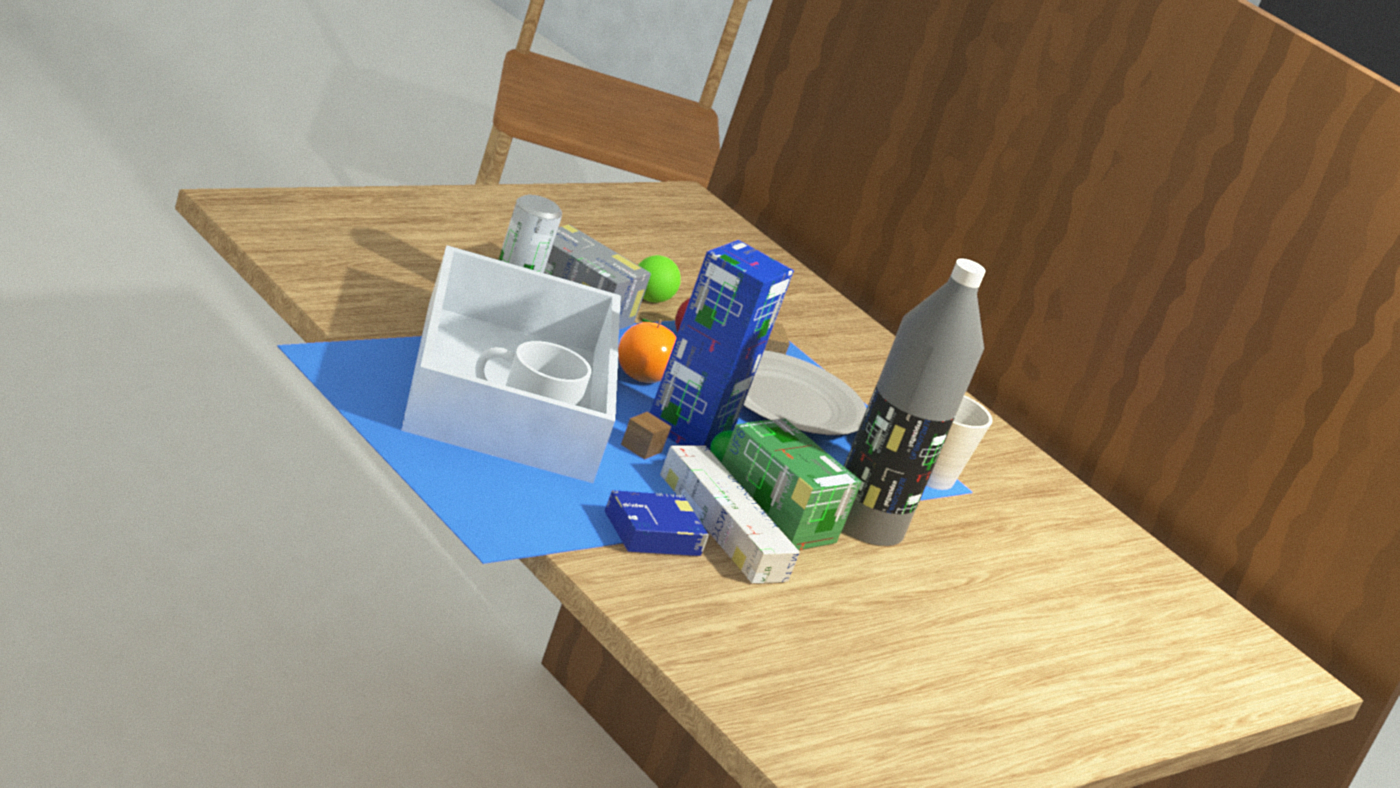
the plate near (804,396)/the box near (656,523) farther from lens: the plate
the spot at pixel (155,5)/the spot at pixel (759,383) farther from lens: the spot at pixel (155,5)
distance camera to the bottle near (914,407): 7.7 feet
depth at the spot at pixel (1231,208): 8.5 feet
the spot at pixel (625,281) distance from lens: 8.6 feet
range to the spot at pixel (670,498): 7.6 feet
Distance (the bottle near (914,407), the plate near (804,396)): 1.1 feet
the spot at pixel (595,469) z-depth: 7.7 feet
